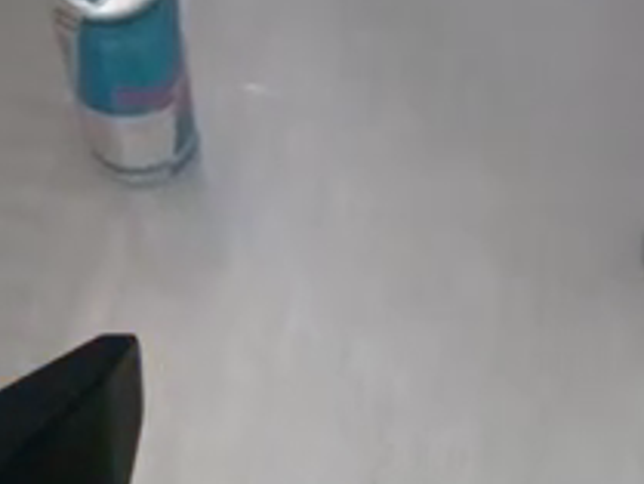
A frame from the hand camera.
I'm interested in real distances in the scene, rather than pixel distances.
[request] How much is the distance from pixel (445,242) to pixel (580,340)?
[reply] Best guess: 7.9 centimetres.
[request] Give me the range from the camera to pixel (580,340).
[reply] About 46.8 centimetres.
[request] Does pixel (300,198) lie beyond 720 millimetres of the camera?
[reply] No.
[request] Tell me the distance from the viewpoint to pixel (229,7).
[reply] It's 54.2 centimetres away.
